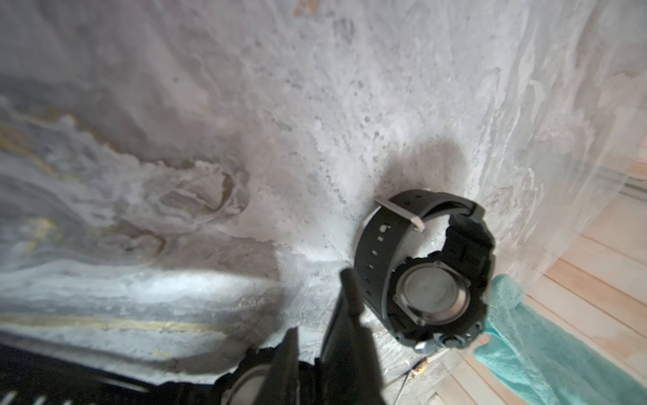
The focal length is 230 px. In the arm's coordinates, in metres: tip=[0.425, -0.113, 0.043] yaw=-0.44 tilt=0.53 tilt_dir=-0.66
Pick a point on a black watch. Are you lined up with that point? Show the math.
Black watch: at (423, 294)
Going straight down, the gripper lands at: (317, 335)
Error right in the image ≈ 0.065 m
Error up in the image ≈ -0.012 m (as if seen from straight overhead; perspective puts the point's pixel above the landing spot)
Image right, in the arm's axes = (cos(yaw), sin(yaw)) = (cos(-0.44), sin(-0.44)) = (0.905, -0.426)
Image up, in the arm's axes = (-sin(yaw), cos(yaw)) = (0.426, 0.905)
Move = error right · image right + error up · image up = 0.065 · (0.905, -0.426) + (-0.012) · (0.426, 0.905) = (0.054, -0.039) m
Goal = tip + move = (0.425, -0.113) + (0.054, -0.039) = (0.479, -0.152) m
Distance to move = √(0.054² + (-0.039)²) = 0.067 m
Lined up (within 0.02 m)? 0.067 ≥ 0.02, so no
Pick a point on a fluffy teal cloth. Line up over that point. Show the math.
Fluffy teal cloth: at (524, 366)
Going straight down, the gripper lands at: (317, 335)
Error right in the image ≈ 0.205 m
Error up in the image ≈ -0.152 m
Image right, in the arm's axes = (cos(yaw), sin(yaw)) = (cos(-0.44), sin(-0.44)) = (0.905, -0.426)
Image up, in the arm's axes = (-sin(yaw), cos(yaw)) = (0.426, 0.905)
Move = error right · image right + error up · image up = 0.205 · (0.905, -0.426) + (-0.152) · (0.426, 0.905) = (0.121, -0.225) m
Goal = tip + move = (0.425, -0.113) + (0.121, -0.225) = (0.546, -0.338) m
Distance to move = √(0.121² + (-0.225)²) = 0.255 m
Lined up before moving (within 0.02 m)? 0.255 ≥ 0.02, so no
